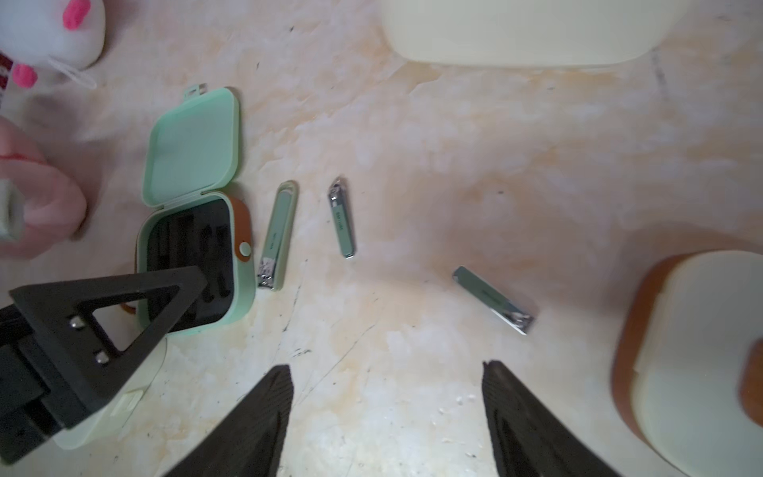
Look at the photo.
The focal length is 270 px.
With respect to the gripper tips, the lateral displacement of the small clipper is 8 centimeters to the right.
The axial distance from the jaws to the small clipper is 8 centimeters.
